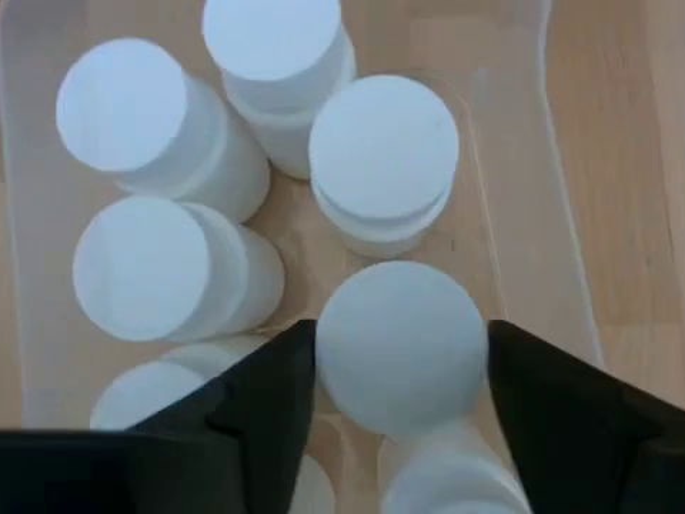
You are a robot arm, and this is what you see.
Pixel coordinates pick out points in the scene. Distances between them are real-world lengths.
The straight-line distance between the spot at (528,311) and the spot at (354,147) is 105 mm.
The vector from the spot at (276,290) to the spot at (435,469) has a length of 84 mm.
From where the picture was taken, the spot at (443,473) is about 113 mm away.
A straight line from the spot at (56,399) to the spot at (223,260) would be 122 mm long.
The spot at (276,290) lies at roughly 170 mm from the camera.
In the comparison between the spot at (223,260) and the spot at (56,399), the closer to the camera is the spot at (223,260).
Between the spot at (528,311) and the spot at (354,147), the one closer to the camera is the spot at (354,147).
